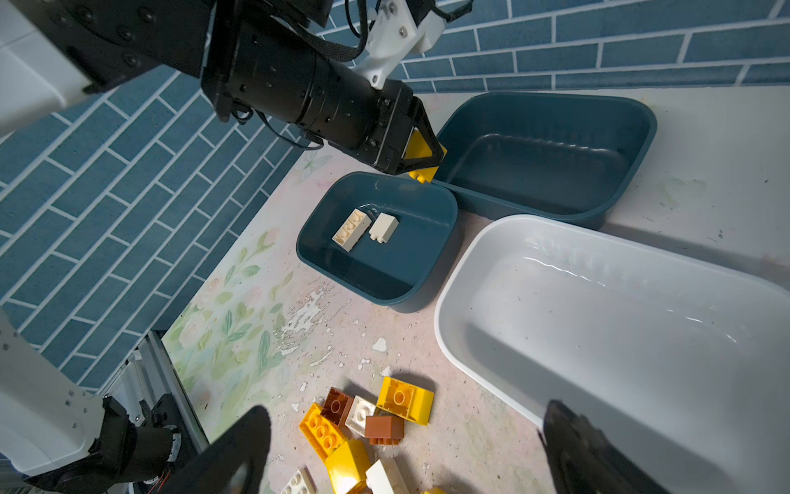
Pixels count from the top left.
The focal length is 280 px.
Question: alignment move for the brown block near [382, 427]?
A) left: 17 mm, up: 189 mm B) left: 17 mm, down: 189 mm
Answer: B) left: 17 mm, down: 189 mm

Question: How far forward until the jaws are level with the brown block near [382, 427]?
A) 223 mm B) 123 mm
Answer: B) 123 mm

